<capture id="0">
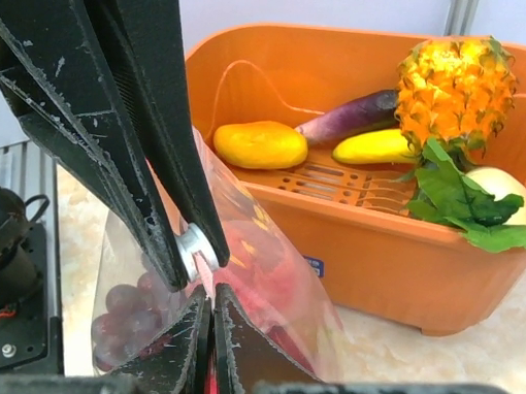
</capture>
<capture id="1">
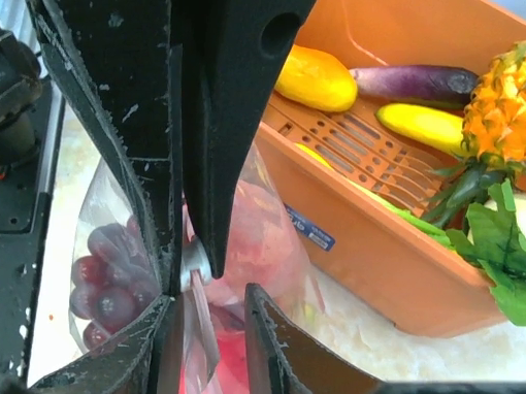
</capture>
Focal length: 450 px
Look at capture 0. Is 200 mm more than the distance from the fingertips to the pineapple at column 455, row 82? no
